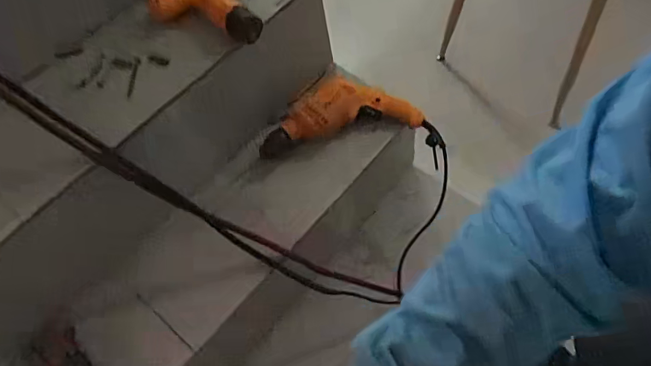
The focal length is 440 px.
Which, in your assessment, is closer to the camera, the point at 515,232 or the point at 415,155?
the point at 515,232

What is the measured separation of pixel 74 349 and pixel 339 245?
20.07 inches

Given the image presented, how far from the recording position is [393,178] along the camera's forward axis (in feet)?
3.48

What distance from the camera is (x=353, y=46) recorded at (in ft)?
5.86

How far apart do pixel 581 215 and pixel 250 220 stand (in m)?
0.71

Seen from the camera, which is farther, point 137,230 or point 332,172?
point 332,172

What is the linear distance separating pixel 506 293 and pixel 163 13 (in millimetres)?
794

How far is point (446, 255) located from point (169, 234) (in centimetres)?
61.5

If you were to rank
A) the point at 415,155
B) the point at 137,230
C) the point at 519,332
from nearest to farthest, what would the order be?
1. the point at 519,332
2. the point at 137,230
3. the point at 415,155

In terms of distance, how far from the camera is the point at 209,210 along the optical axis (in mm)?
849

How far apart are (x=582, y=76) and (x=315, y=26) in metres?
1.12

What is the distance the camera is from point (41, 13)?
946 millimetres

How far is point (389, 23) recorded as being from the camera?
5.856 feet

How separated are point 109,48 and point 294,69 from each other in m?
0.34

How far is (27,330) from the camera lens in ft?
2.51

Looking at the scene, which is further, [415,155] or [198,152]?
[415,155]

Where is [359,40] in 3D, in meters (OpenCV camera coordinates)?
(0.144, -0.576, 1.782)

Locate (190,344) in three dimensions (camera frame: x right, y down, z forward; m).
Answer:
(-0.224, 0.274, 0.751)

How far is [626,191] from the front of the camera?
0.730ft

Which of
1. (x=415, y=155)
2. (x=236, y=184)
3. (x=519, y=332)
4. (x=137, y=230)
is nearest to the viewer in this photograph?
(x=519, y=332)

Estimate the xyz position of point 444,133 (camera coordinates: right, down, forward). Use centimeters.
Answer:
(65.7, -27.0, 234.8)

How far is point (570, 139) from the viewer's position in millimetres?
276

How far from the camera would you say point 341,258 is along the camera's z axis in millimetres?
956
